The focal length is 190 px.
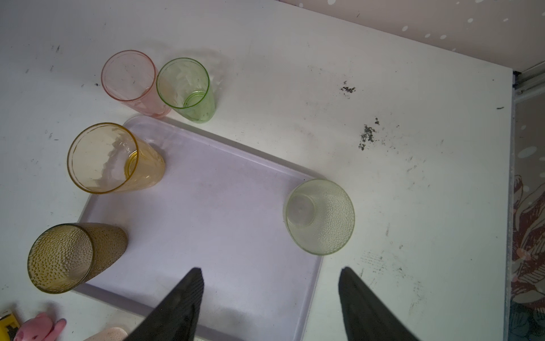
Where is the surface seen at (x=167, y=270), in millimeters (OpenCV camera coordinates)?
(-165, 153, 301)

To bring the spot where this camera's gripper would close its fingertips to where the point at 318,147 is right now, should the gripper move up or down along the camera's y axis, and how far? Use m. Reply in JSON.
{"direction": "up", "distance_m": 0.083}

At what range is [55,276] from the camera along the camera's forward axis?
0.782ft

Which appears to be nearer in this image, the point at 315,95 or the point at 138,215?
the point at 138,215

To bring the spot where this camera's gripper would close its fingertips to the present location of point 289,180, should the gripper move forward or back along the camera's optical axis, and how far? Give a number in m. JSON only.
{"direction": "forward", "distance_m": 0.239}

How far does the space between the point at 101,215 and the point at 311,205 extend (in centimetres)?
34.2

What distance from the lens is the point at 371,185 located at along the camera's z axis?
0.34 metres

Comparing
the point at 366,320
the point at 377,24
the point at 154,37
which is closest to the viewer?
the point at 366,320

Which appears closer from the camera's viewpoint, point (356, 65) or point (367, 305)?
point (367, 305)

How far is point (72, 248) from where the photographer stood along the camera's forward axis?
0.885 feet

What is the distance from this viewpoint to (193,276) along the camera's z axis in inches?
3.36

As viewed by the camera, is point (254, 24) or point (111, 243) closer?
point (111, 243)

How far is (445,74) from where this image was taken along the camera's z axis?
1.266 ft

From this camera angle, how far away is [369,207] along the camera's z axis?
1.110 ft

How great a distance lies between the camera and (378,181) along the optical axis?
0.35 meters

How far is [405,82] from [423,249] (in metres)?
0.29

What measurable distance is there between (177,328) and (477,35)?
0.61 metres

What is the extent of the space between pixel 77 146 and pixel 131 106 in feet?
0.27

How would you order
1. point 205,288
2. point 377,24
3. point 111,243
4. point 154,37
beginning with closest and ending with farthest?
1. point 111,243
2. point 205,288
3. point 154,37
4. point 377,24

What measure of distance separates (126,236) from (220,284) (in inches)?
6.53

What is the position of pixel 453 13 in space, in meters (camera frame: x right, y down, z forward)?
(0.335, -0.265, 0.353)

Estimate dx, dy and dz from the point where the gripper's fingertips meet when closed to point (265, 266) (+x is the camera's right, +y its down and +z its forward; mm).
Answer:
(-9, 100, 216)

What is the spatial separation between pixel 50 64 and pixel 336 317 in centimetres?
64.0

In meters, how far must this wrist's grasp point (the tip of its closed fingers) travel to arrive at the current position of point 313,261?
0.25

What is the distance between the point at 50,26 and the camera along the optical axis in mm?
353

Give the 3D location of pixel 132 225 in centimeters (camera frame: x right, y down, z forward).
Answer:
(-22.5, 8.8, 30.8)

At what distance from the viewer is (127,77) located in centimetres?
30.1
